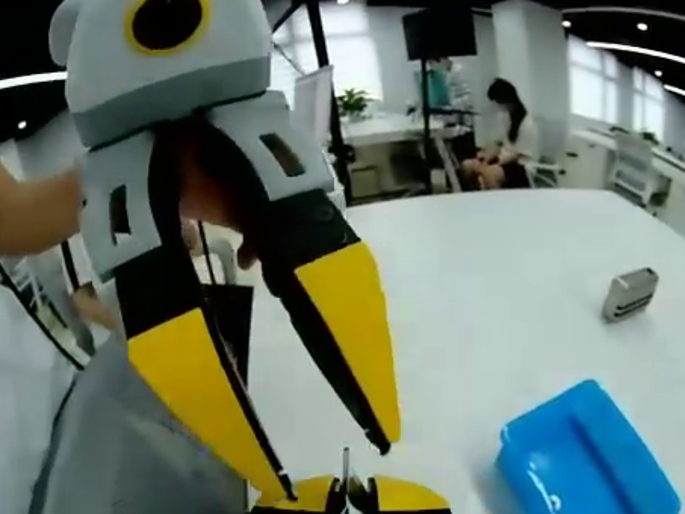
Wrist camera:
Find the distance between pixel (537,182) and the camera.
(1) 182 centimeters
(2) 1567 centimeters
(3) 765 centimeters
(4) 373 centimeters
1
Is pixel (123,203) nearer to the point the photo was taken from than pixel (622,271)?
(1) No
(2) Yes
2
Would you say pixel (399,331) lies more than 20 centimeters from where the camera is?
(1) Yes
(2) No
1
Can you tell how far pixel (570,99) is from the camera?
(1) 3397 centimeters
(2) 1552 centimeters
(3) 324 centimeters
(4) 709 centimeters
3
How much greater is the camera distance to pixel (460,218) than to pixel (362,254)?
(1) 56 centimeters
(2) 98 centimeters
1
